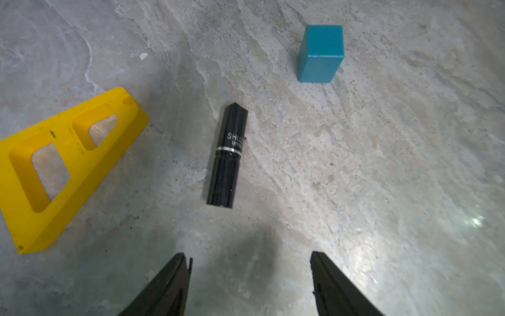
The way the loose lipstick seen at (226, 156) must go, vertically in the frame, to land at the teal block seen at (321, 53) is up.
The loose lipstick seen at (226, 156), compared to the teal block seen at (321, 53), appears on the left side in the image.
